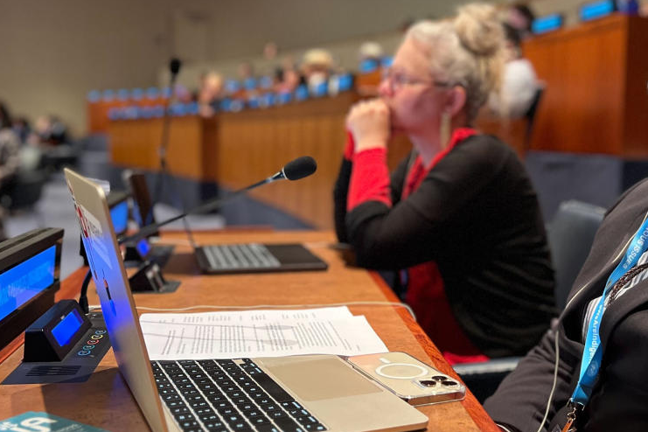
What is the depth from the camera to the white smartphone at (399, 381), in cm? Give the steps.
Edges: (347, 358), (465, 393)
Actual span across the line of sight ≈ 15.3 cm
Span in pixels = √((465 - 347)² + (393 - 358)²) = 123 px
Focal length ≈ 800 px
Depth = focal length × actual span / span in pixels = 800 × 15.3 / 123 = 99.5 cm
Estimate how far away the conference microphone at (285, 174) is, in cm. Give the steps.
Edges: (120, 241), (317, 163)
Actual span across the line of sight ≈ 38.9 cm
Span in pixels = √((317 - 120)² + (241 - 163)²) = 212 px
Depth = focal length × actual span / span in pixels = 800 × 38.9 / 212 = 146.8 cm
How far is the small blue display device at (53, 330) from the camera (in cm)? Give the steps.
Edges: (24, 362), (80, 306)
Actual span across the line of sight ≈ 10.7 cm
Span in pixels = √((80 - 24)² + (362 - 306)²) = 79 px
Depth = focal length × actual span / span in pixels = 800 × 10.7 / 79 = 108.4 cm
